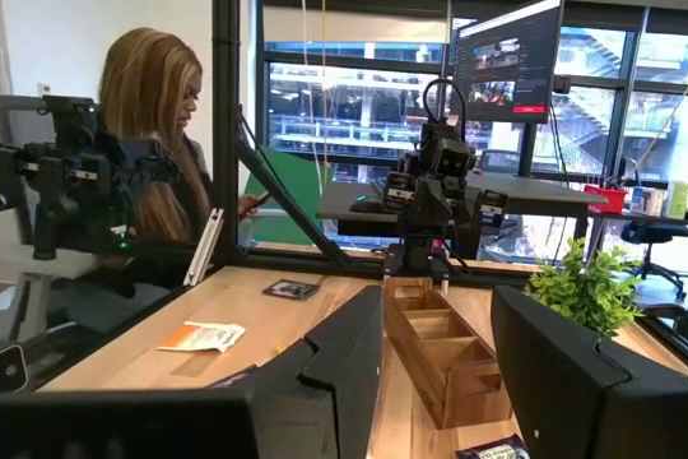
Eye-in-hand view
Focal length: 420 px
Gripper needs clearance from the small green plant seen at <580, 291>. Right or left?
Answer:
left
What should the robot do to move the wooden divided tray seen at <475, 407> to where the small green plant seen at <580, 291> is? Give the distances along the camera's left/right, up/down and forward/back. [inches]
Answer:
right 4.7; up 4.0; forward 2.0
